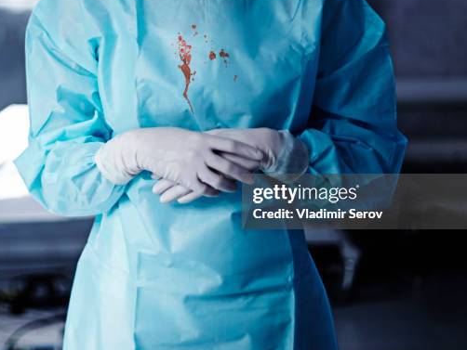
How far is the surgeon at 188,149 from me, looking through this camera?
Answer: 4.5 feet.
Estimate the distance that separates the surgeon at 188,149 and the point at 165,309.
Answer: 0.8 feet.
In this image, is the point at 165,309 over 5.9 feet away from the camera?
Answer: No.
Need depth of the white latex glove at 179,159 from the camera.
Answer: 4.5 feet.
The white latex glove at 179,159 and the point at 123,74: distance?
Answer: 0.5 feet.
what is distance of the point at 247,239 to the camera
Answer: 4.7 feet.
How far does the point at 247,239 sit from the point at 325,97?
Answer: 0.8 feet.
